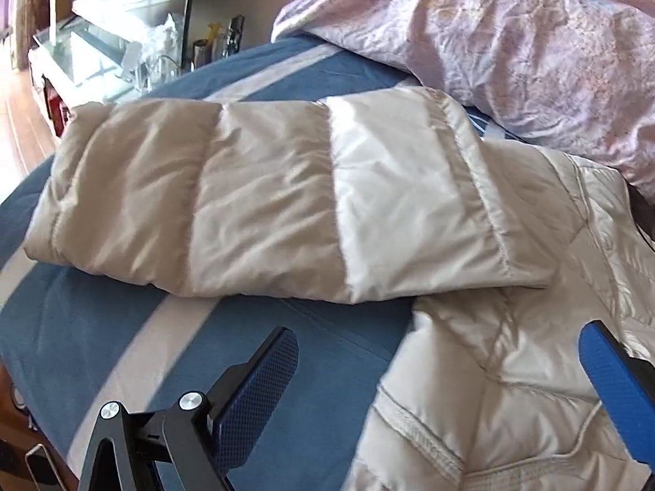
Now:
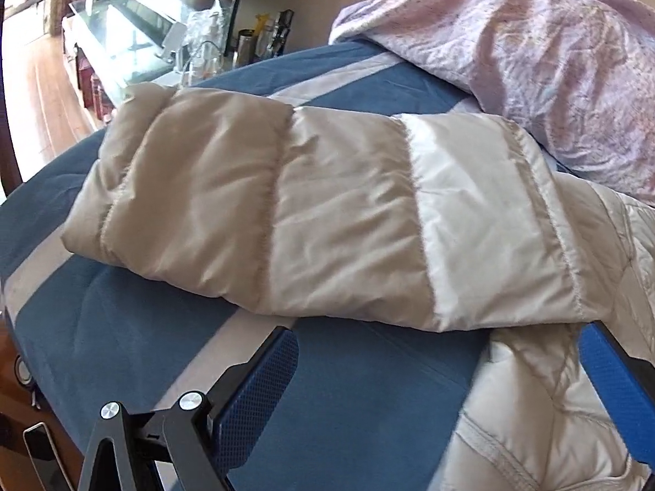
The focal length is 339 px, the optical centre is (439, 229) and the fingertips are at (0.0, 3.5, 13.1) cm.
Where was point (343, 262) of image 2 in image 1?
[253, 241]
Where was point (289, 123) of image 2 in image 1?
[216, 120]
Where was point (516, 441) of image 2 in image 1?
[431, 414]
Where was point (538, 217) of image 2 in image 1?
[457, 180]
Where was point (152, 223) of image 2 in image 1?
[92, 224]
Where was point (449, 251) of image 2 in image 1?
[360, 222]
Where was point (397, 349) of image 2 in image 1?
[314, 323]
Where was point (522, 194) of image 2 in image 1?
[440, 158]
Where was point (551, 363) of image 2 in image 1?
[482, 330]
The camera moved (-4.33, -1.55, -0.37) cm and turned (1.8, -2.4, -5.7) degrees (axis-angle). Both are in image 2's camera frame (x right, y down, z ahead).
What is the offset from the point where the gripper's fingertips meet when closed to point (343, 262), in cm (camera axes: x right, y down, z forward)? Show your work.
Same point in image 1: (253, 241)
Lens distortion: too large to triangulate
Estimated depth: about 17.0 cm
Right of the camera: about -5.0 cm
Down from the camera: about 1.7 cm
From the fingertips = (right, down, depth) - fingertips = (-5.0, 1.7, 17.0) - (0.0, 3.5, 13.1) = (-5.0, -1.8, 3.9) cm
Between the fingers? no
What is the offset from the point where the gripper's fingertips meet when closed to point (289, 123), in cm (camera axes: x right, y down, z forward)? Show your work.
Same point in image 1: (216, 120)
Lens distortion: too large to triangulate
Estimated depth: about 21.8 cm
Right of the camera: about -10.8 cm
Down from the camera: about -7.7 cm
From the fingertips = (right, down, depth) - fingertips = (-10.8, -7.7, 21.8) - (0.0, 3.5, 13.1) = (-10.8, -11.2, 8.7) cm
Between the fingers? no
